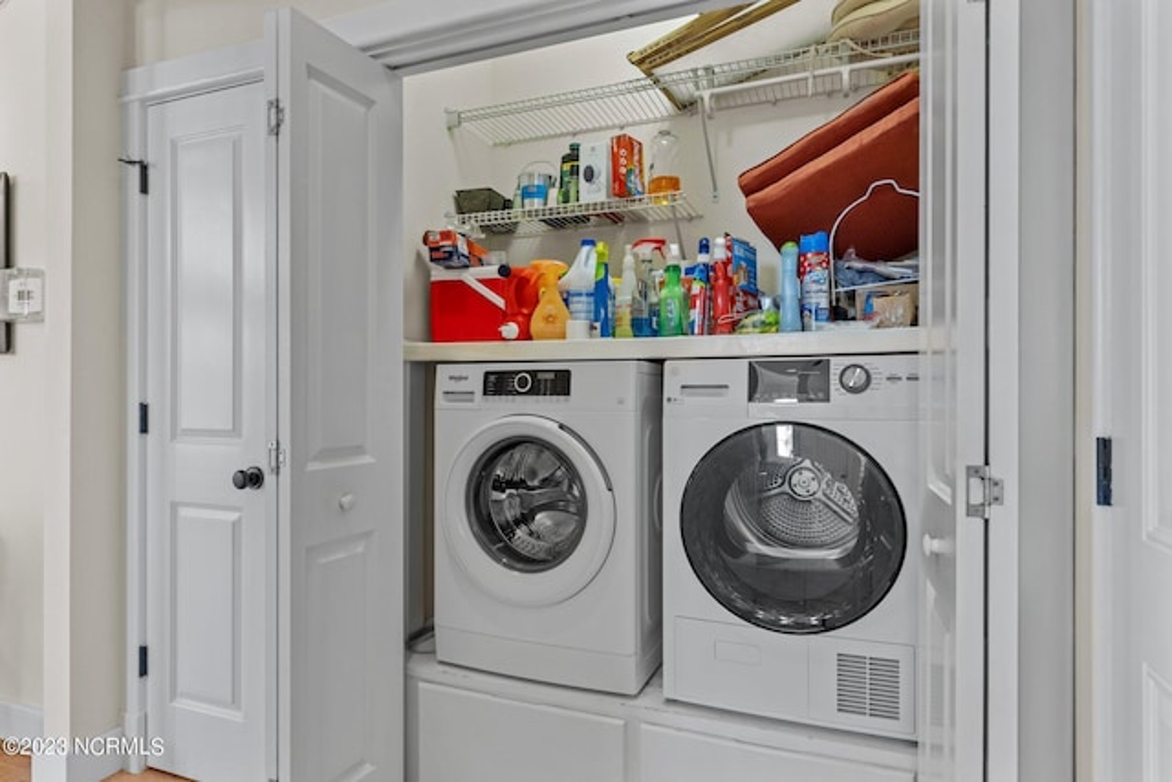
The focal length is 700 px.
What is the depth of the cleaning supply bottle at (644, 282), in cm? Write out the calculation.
Edge pixels: (647, 239), (645, 336)
Actual size ≈ 31.0 cm
Size in pixels = √((647 - 645)² + (336 - 239)²) = 97 px
Depth = focal length × actual size / size in pixels = 700 × 31.0 / 97 = 223.7 cm
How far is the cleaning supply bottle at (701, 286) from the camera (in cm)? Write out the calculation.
Edge pixels: (699, 239), (699, 335)
Actual size ≈ 28.6 cm
Size in pixels = 335 - 239 = 96 px
Depth = focal length × actual size / size in pixels = 700 × 28.6 / 96 = 208.5 cm
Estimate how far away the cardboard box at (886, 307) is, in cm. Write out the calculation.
Edge pixels: (855, 304), (918, 304)
Actual size ≈ 16.2 cm
Size in pixels = 918 - 855 = 63 px
Depth = focal length × actual size / size in pixels = 700 × 16.2 / 63 = 180.0 cm
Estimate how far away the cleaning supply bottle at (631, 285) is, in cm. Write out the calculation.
Edge pixels: (630, 245), (631, 337)
Actual size ≈ 29.2 cm
Size in pixels = √((631 - 630)² + (337 - 245)²) = 92 px
Depth = focal length × actual size / size in pixels = 700 × 29.2 / 92 = 222.2 cm
